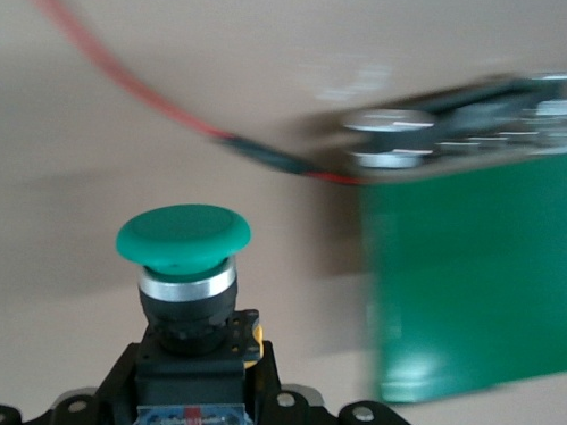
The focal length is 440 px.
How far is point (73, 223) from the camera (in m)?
0.27
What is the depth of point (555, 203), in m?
0.22
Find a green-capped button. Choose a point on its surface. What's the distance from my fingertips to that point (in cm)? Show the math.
Where the fingertips would meet: pixel (198, 365), depth ≈ 16.4 cm
Green-capped button: pixel (175, 240), depth ≈ 11.9 cm
Ahead = object depth - fingertip depth = 11.9 - 16.4 = -4.5 cm
Right of the fingertips ≈ -0.3 cm
Down from the fingertips ≈ -5.1 cm
Distance = √(ahead² + right² + down²) = √((-4.5)² + (-0.3)² + (-5.1)²) = 6.8 cm
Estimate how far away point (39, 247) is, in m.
0.28
